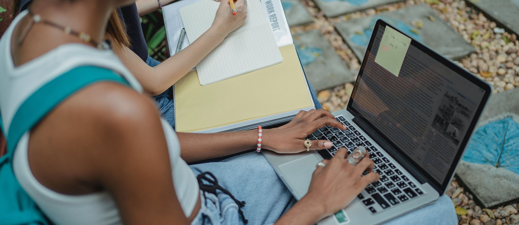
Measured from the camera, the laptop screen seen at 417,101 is 77.5 cm away.
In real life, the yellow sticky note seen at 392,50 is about 7.4 cm long.
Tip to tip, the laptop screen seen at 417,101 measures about 25.3 cm.
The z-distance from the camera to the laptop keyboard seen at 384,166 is 81.8 cm.
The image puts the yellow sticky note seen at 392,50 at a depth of 79.9 cm.
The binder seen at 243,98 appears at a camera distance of 95.9 cm.
